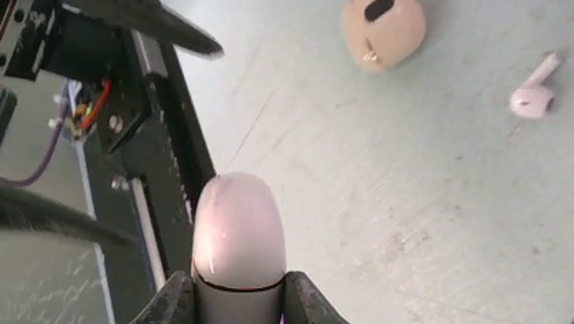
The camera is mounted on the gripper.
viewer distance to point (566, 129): 28 cm
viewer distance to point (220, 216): 13 cm
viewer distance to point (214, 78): 47 cm
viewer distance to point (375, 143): 35 cm
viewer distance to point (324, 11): 40 cm
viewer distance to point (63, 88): 64 cm
